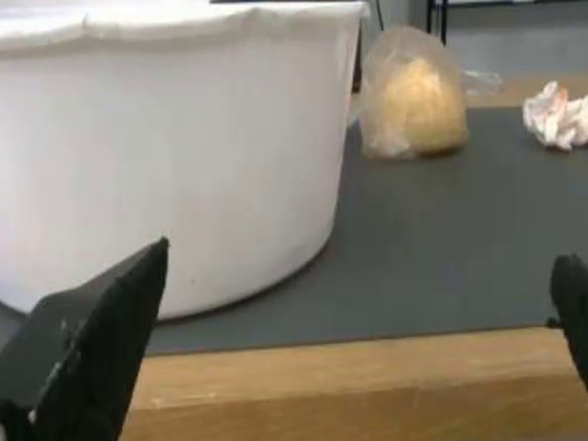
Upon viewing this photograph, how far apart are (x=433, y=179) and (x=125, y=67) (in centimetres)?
25.1

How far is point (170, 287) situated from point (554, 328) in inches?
6.39

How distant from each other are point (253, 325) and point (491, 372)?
98 mm

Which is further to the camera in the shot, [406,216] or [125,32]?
[406,216]

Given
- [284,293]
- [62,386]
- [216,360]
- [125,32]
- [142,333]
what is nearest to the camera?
[62,386]

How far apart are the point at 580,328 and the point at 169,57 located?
0.139 m

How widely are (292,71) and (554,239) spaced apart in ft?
0.565

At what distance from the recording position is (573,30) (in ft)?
9.862

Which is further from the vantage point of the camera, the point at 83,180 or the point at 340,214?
the point at 340,214

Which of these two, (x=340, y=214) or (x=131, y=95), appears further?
(x=340, y=214)

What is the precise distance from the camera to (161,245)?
0.127 metres

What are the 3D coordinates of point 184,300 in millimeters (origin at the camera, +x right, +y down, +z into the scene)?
(-46, 26, 212)

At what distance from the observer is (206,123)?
18.9 centimetres

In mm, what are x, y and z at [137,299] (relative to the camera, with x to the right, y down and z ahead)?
(-34, 13, 111)

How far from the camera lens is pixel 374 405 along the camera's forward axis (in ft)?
0.601

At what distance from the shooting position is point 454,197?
332mm

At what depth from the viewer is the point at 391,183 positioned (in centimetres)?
36.1

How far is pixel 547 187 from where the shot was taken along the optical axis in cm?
34.0

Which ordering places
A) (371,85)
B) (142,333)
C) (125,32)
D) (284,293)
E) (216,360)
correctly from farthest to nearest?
(371,85), (284,293), (216,360), (125,32), (142,333)

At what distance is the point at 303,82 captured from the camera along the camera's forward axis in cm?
20.8

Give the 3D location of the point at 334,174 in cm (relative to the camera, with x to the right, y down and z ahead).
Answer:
(2.1, -1.7, 25.6)

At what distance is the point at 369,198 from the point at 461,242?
3.11 inches

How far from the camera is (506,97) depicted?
63.5cm
